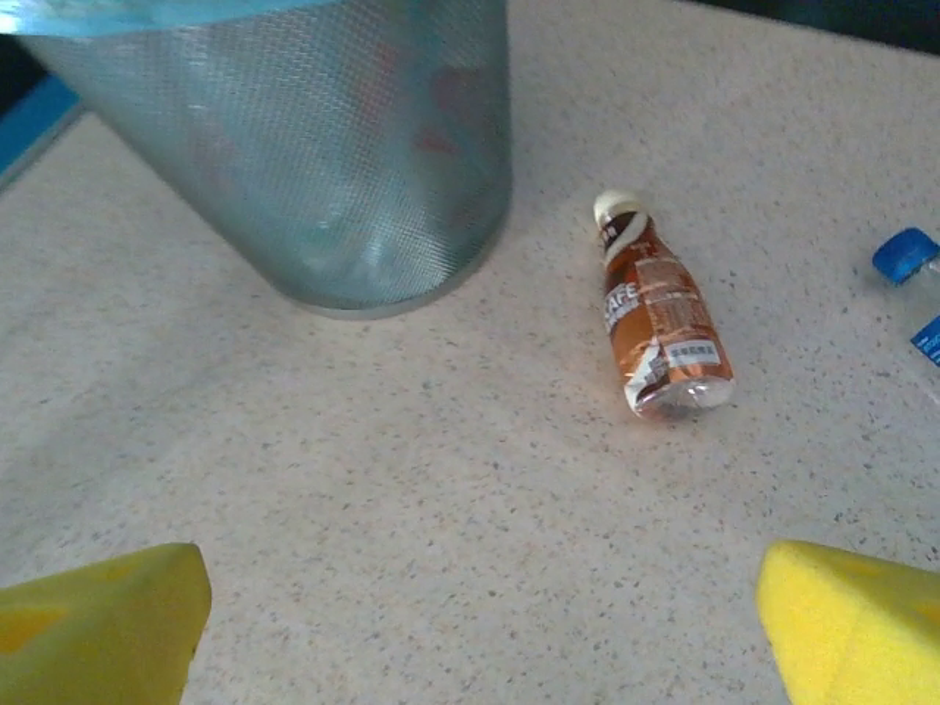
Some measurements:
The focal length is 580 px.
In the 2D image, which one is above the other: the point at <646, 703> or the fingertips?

The fingertips.

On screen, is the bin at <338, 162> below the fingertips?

No.

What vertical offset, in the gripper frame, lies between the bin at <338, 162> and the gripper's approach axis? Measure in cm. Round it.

4 cm up.

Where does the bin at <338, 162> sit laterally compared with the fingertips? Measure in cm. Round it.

7 cm left.

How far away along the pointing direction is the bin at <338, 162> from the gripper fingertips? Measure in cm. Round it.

22 cm.

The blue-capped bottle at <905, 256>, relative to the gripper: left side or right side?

Right.

